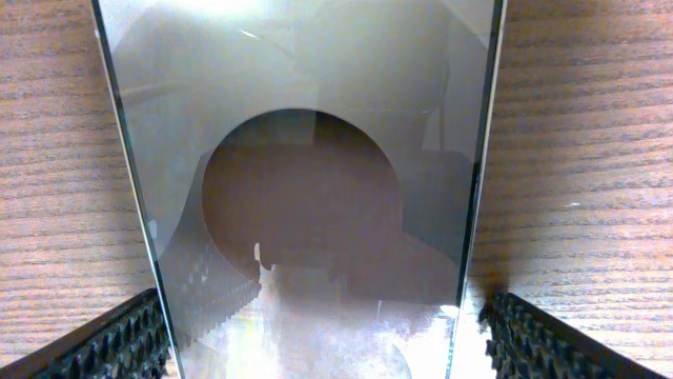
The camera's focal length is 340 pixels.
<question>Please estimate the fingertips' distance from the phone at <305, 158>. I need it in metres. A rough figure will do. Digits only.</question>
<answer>0.04</answer>
